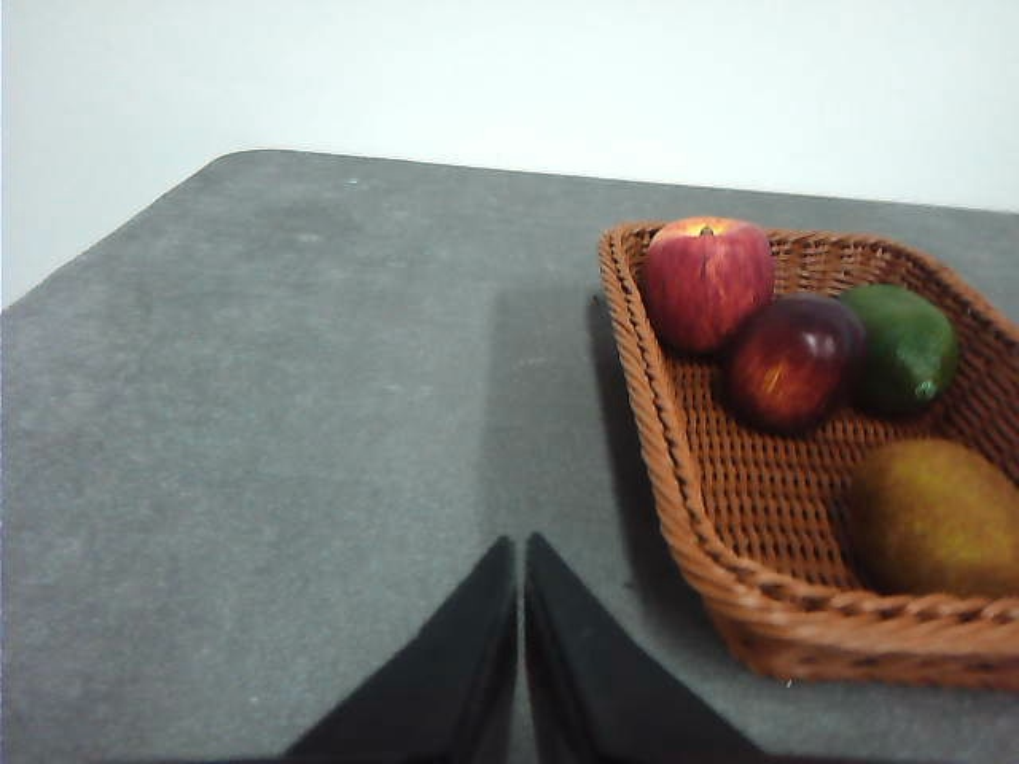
Give me the width of the dark purple-red fruit seen at <793, 363>, please. Report lengths in cm. Don't use digits.
Seven centimetres
What's the range from the camera to the dark purple-red fruit seen at <793, 363> in cm? Don't use digits.
Thirty-two centimetres
What's the camera depth reading for the wicker basket seen at <749, 599> in cm? Don't use digits.
Twenty centimetres
quick check: the green fruit seen at <901, 346> or the orange-brown fruit seen at <937, 516> closer to cam?
The orange-brown fruit
